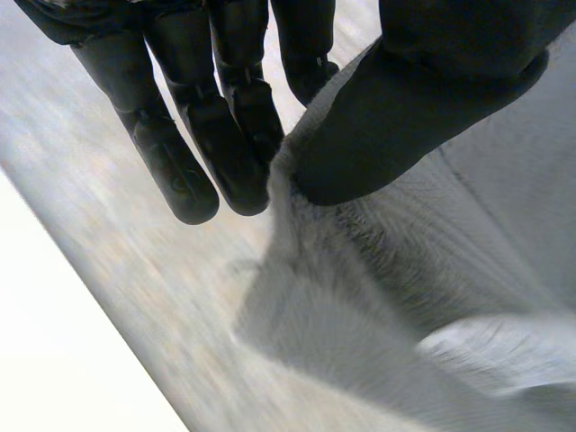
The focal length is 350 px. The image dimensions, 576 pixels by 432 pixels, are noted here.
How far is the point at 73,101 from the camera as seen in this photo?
0.651m

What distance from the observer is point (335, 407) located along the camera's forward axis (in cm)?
49.6

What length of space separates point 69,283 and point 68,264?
1.36 inches

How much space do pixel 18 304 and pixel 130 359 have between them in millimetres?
213

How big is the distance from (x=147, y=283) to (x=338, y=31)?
1.709 feet

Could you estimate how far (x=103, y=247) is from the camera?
0.597 metres

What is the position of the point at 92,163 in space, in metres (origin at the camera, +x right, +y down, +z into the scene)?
(-0.350, -0.099, 0.625)

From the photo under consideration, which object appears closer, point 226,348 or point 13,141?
point 226,348

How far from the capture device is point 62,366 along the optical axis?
55.4 centimetres

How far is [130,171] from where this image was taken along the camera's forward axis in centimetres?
60.9

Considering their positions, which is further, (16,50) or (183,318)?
(16,50)

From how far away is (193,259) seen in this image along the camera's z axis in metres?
0.566

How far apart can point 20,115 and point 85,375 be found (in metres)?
0.496

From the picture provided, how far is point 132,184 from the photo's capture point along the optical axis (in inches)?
23.82

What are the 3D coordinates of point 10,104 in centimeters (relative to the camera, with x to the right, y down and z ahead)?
(-53.5, -21.9, 67.2)

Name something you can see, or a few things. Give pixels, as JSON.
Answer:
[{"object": "cloth", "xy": [423, 289]}]

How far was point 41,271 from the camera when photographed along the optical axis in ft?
1.944

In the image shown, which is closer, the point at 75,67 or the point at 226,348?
the point at 226,348
